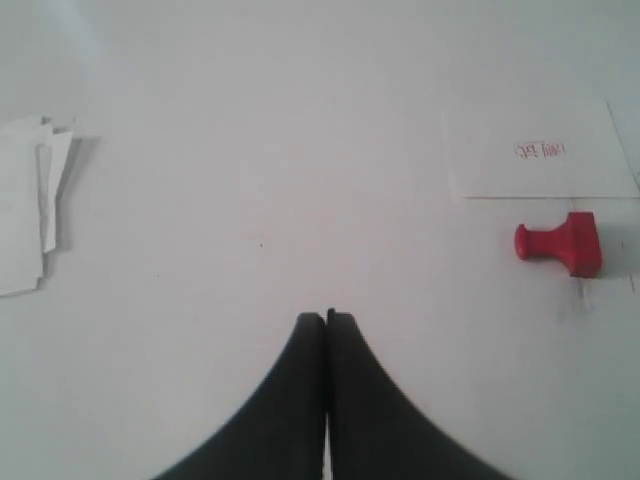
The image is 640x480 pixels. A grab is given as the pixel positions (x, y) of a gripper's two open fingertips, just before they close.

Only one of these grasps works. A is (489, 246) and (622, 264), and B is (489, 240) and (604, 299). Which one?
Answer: A

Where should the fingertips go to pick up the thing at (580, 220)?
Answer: [[501, 223], [613, 280]]

